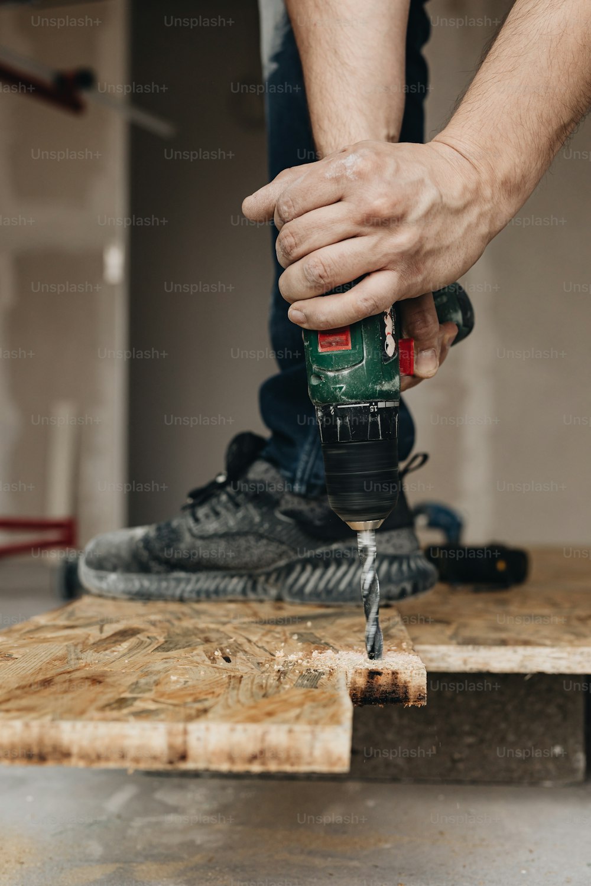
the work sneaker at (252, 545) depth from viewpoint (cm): 98.1
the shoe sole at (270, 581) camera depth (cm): 98.7
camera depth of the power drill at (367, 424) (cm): 74.8
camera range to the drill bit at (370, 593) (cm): 74.5
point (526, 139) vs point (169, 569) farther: point (169, 569)
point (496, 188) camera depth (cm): 73.8
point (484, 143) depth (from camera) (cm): 73.1
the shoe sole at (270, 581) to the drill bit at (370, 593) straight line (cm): 25.2
